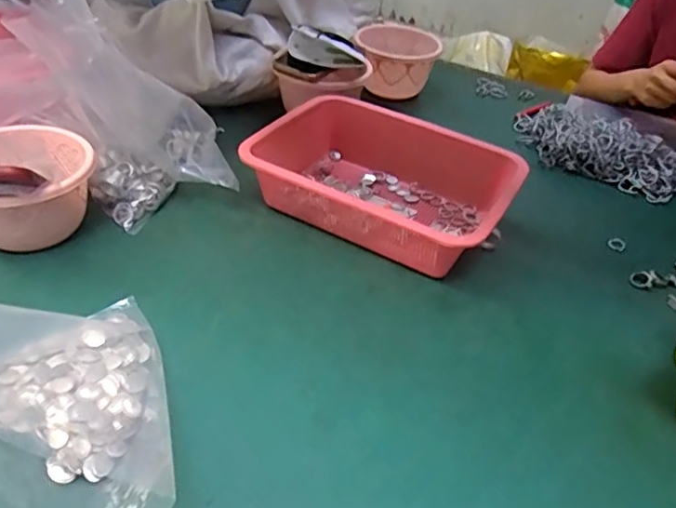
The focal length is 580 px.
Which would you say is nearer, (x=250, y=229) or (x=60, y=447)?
(x=60, y=447)

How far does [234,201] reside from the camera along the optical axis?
0.730m

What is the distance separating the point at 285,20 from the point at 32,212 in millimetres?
560

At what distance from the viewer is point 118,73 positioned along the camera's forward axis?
72.0 centimetres

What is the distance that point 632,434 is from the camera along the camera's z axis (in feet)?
1.653

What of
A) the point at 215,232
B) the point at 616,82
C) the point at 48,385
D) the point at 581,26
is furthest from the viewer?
the point at 581,26

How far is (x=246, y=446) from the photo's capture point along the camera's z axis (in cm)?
46.1

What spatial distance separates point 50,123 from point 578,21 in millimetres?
1855

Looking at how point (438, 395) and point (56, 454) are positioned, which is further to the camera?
point (438, 395)

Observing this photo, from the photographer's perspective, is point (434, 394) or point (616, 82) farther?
point (616, 82)

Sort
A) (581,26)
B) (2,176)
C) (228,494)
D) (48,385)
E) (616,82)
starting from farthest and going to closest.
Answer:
(581,26), (616,82), (2,176), (48,385), (228,494)

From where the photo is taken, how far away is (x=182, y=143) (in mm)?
774

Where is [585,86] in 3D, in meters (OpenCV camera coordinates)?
(0.493, -0.333, 1.149)

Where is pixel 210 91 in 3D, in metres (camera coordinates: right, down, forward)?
(-0.191, -0.243, 0.866)

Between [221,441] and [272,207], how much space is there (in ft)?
1.073

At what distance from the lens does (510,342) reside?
0.580m

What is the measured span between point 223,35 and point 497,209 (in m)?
0.516

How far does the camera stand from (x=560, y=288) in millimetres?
659

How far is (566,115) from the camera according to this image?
91.9 centimetres

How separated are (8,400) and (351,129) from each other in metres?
0.538

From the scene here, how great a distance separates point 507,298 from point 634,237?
24.6 cm

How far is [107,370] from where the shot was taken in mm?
487

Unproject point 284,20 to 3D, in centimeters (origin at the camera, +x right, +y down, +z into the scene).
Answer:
(-8.9, -38.6, 95.6)
